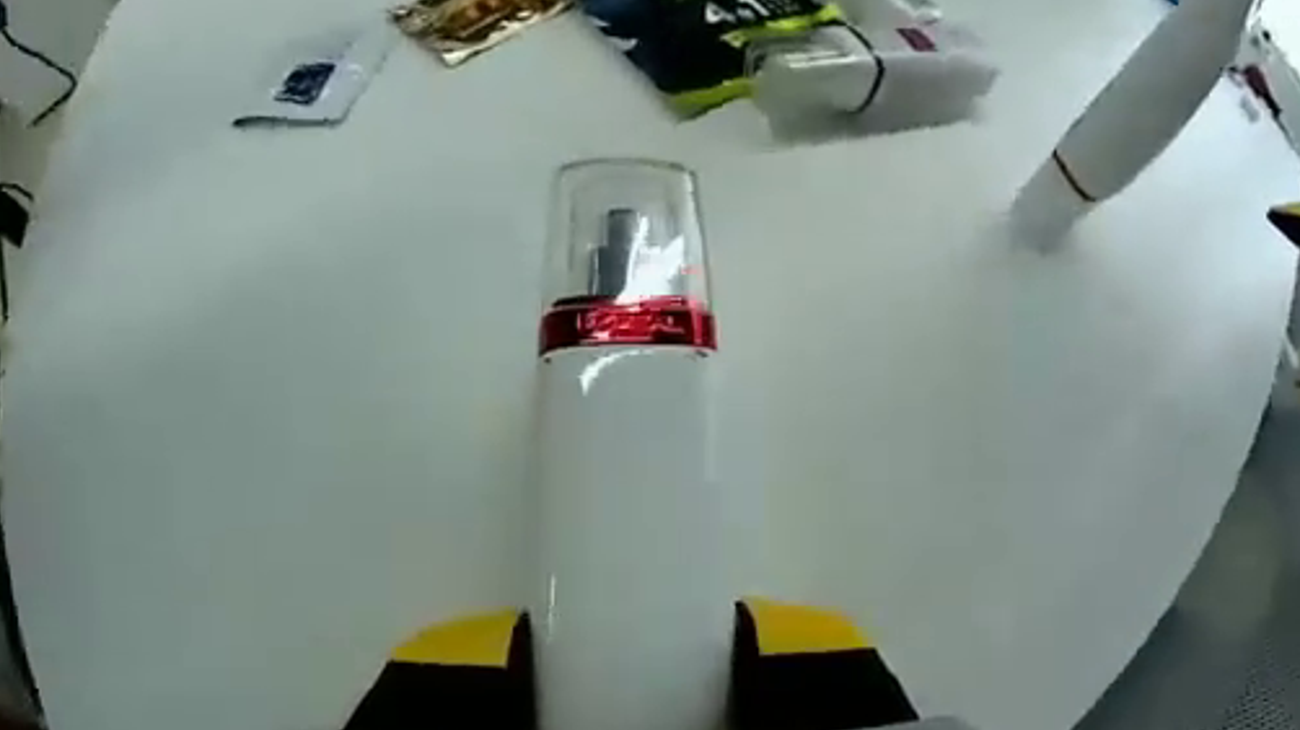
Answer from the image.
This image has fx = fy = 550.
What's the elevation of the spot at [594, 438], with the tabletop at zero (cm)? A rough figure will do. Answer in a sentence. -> Its height is 4 centimeters.
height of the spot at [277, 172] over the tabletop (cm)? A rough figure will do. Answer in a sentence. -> Its height is 0 centimeters.
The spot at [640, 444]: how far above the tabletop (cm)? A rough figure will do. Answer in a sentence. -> Its height is 4 centimeters.
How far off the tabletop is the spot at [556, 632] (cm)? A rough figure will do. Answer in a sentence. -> It's 4 centimeters up.
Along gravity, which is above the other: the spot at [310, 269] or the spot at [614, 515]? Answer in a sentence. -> It's the spot at [614, 515].
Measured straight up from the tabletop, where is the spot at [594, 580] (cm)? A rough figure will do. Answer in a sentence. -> Its height is 4 centimeters.
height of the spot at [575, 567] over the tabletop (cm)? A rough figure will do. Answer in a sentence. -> It's 4 centimeters up.
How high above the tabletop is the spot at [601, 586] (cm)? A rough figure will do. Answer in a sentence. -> Its height is 4 centimeters.
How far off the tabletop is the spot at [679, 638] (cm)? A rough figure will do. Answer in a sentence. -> Its height is 4 centimeters.
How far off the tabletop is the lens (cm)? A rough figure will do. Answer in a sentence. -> The camera is at 14 centimeters.
